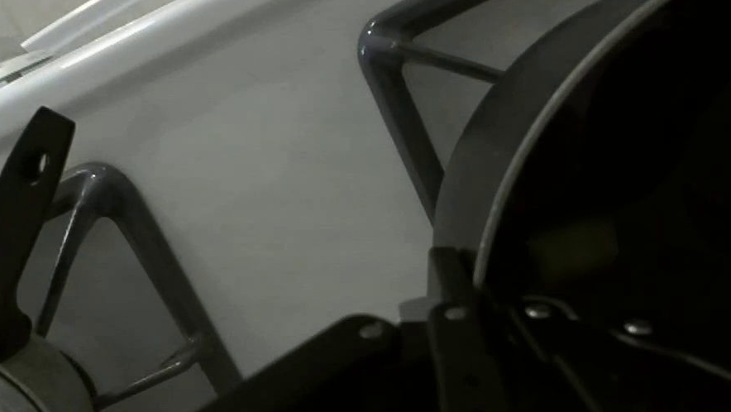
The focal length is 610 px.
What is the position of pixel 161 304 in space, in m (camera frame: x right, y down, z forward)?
(-0.119, 0.057, 0.351)

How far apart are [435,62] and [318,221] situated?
0.11 metres

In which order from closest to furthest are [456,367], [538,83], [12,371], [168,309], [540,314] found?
1. [456,367]
2. [540,314]
3. [538,83]
4. [12,371]
5. [168,309]

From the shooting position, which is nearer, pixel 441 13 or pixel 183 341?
pixel 441 13

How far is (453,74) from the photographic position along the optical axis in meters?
0.34

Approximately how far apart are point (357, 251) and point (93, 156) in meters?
0.15

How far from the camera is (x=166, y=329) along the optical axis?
0.35m

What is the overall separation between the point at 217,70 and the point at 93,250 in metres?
0.13

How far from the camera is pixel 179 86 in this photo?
12.61 inches

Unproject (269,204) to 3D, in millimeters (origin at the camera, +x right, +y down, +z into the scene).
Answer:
(-54, -1, 338)

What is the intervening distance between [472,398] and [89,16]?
0.45m

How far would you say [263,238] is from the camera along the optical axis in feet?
1.12

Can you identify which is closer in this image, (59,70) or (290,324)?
(59,70)

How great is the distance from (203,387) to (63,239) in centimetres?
12.2

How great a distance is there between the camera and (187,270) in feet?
1.13

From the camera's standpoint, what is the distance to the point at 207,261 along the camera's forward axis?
34.3 cm

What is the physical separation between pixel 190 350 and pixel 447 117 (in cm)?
19.3

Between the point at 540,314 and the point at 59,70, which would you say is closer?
the point at 540,314

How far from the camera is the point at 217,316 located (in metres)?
0.35

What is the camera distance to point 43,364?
290 mm

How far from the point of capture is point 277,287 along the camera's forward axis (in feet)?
1.14

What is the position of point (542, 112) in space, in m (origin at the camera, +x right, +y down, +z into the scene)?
(0.041, -0.021, 0.141)

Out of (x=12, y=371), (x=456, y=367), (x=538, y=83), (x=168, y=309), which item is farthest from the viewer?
(x=168, y=309)
